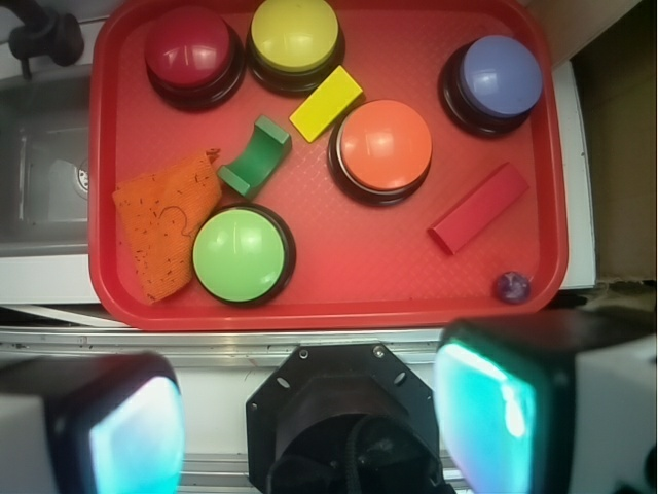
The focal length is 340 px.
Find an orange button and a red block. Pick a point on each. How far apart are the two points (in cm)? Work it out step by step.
Orange button: pixel (385, 145), depth ≈ 26.1 cm
Red block: pixel (479, 207), depth ≈ 28.2 cm
Difference across the image ≈ 9.6 cm
Depth difference = 28.2 - 26.1 = 2.1 cm
Straight-line distance = sqrt(difference across the image^2 + depth difference^2) = sqrt(9.6^2 + 2.1^2) = 9.8 cm
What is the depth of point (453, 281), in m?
0.294
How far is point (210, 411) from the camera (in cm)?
28.6
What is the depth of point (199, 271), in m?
0.265
